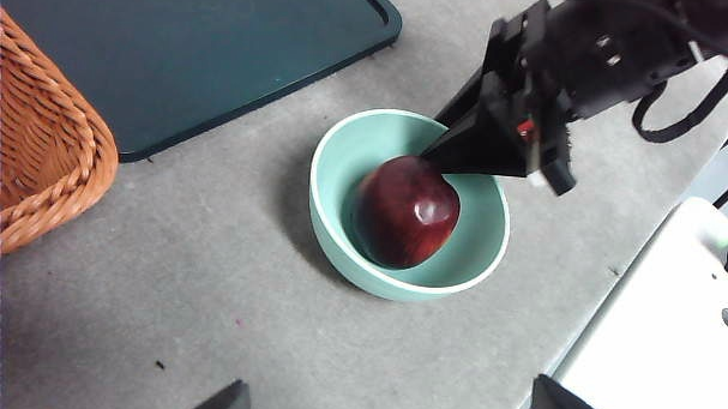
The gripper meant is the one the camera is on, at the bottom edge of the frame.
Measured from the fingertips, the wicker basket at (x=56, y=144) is 9 in away.
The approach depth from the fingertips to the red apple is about 8 in.
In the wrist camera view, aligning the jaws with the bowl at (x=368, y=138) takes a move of 1 in to the left and 1 in up.
